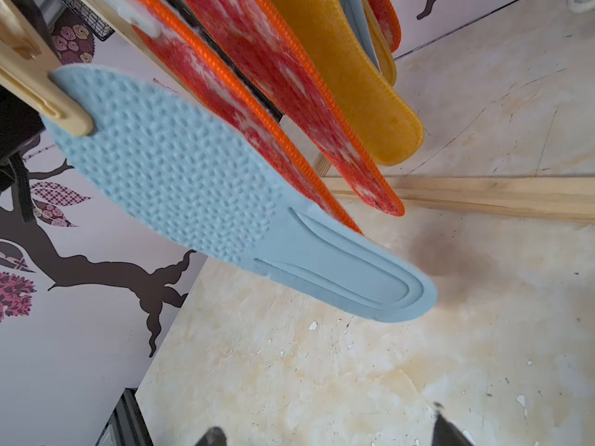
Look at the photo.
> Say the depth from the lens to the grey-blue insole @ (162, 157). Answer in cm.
12.9 centimeters
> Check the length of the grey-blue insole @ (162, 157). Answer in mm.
181 millimeters
